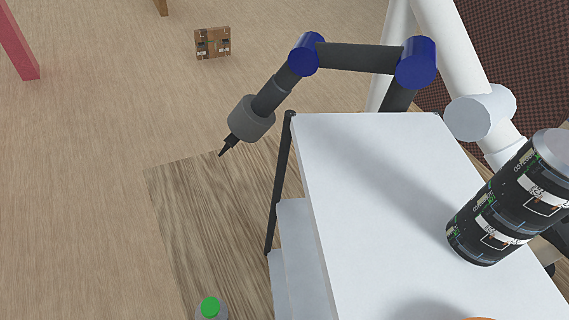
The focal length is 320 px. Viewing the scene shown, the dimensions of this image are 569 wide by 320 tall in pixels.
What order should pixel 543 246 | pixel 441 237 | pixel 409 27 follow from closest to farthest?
pixel 441 237, pixel 409 27, pixel 543 246

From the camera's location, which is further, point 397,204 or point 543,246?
point 543,246

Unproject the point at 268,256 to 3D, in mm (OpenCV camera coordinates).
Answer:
(-34, 212, 699)

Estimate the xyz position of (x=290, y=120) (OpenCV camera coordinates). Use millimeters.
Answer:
(8, -51, 414)

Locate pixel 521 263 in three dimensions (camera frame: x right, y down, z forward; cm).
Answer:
(22.9, 9.9, 30.8)

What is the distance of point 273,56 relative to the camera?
2.642 metres

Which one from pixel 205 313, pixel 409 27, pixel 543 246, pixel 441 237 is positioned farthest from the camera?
pixel 543 246

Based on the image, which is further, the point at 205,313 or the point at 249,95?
the point at 249,95

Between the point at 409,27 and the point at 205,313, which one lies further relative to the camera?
the point at 409,27

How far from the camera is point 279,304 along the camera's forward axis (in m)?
0.636

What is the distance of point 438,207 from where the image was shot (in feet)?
1.119

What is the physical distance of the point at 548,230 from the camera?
500 millimetres

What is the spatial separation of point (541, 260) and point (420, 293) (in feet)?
2.096

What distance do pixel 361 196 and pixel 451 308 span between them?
126 millimetres

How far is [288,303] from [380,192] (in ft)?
1.309

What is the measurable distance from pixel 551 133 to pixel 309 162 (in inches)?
8.32

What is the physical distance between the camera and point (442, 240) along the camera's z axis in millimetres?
314

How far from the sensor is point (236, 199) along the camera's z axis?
80.8cm

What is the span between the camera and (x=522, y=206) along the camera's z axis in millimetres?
235

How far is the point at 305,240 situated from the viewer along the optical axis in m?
0.516

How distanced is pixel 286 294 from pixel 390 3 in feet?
1.988

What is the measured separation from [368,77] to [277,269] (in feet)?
7.330

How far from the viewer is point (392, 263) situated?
0.292 meters
